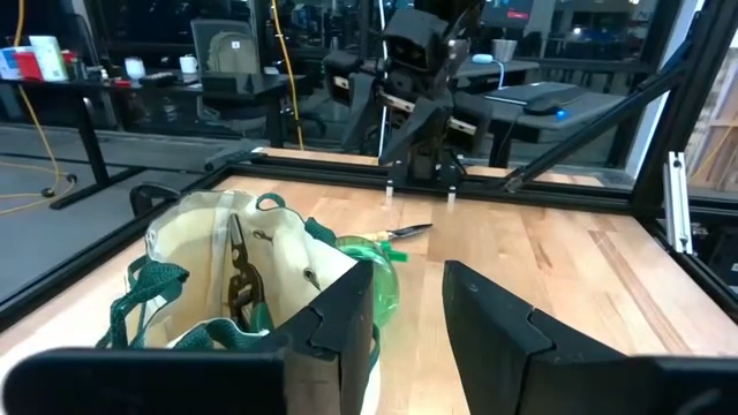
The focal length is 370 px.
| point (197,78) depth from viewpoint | 82.2 inches. |
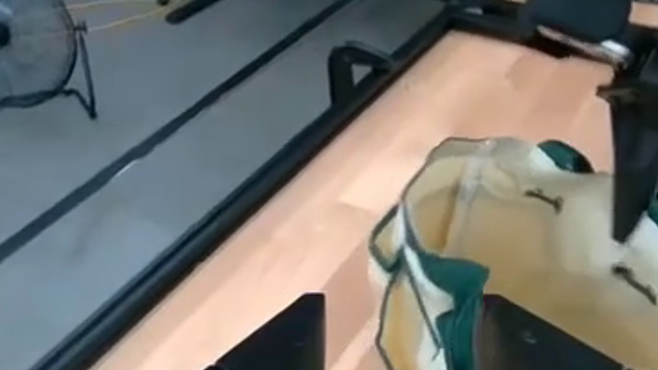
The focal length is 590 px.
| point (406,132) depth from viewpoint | 23.2 inches. |
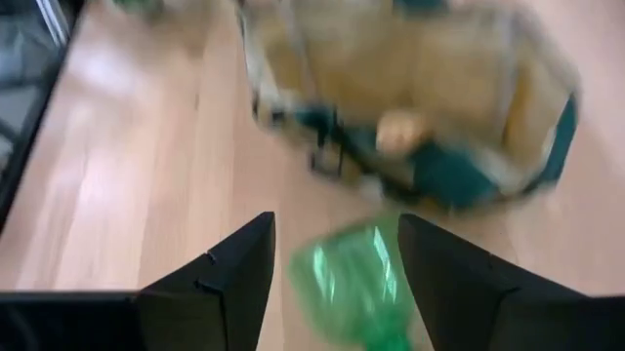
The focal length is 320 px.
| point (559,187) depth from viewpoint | 10.1 inches. |
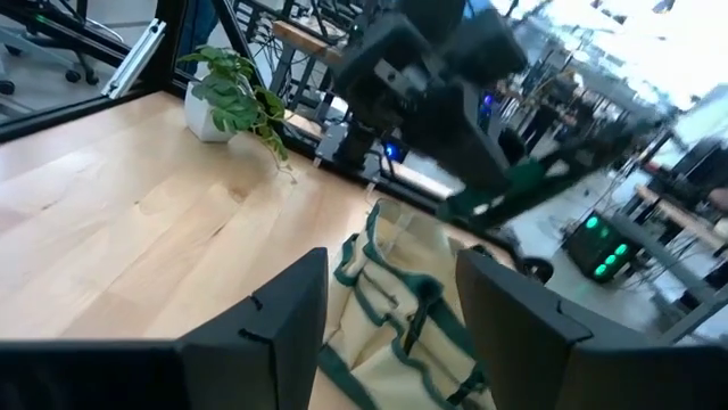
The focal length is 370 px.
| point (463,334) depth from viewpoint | 8.9 inches. |
